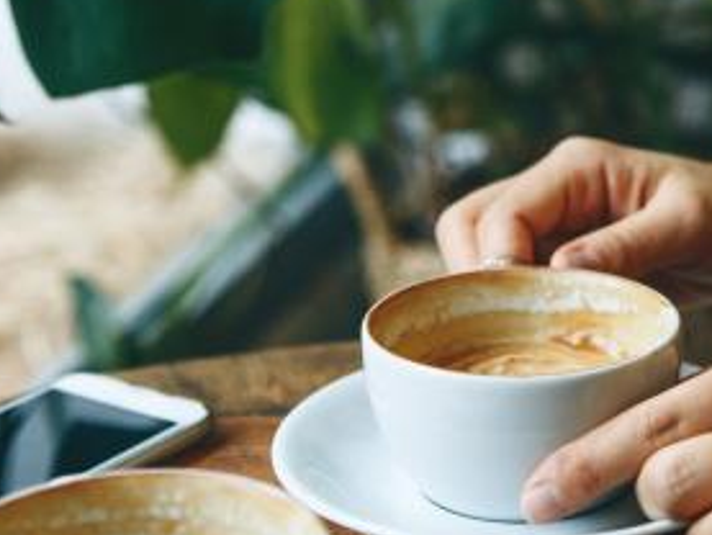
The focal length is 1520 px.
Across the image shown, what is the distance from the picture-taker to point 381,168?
2681 millimetres

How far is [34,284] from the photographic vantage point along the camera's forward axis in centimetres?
213

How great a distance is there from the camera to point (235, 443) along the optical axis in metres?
0.84

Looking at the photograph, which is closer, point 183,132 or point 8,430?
point 8,430

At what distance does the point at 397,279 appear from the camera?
202 centimetres

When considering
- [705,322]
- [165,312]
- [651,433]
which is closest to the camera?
[651,433]

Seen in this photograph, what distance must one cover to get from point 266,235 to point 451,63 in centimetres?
63

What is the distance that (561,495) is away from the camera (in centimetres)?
64

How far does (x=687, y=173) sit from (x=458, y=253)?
154mm

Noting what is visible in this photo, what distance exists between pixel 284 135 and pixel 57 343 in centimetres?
85

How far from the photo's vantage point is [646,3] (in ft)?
8.91

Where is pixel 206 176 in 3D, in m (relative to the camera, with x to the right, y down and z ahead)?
(-0.25, -0.15, 2.62)

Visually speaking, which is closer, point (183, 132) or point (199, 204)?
point (183, 132)

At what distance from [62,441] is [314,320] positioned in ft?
5.65

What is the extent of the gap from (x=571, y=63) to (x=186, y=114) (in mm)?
999

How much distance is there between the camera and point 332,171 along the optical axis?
9.05 feet

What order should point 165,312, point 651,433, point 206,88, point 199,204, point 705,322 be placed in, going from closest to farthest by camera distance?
point 651,433, point 705,322, point 206,88, point 165,312, point 199,204

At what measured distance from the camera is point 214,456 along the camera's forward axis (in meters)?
0.82

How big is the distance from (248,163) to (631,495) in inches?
79.0

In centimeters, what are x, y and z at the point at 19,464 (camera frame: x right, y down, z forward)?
(-18, 10, 80)

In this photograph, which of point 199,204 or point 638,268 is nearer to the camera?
point 638,268

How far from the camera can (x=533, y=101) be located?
7.42ft

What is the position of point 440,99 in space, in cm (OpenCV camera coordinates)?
(12, -23, 211)
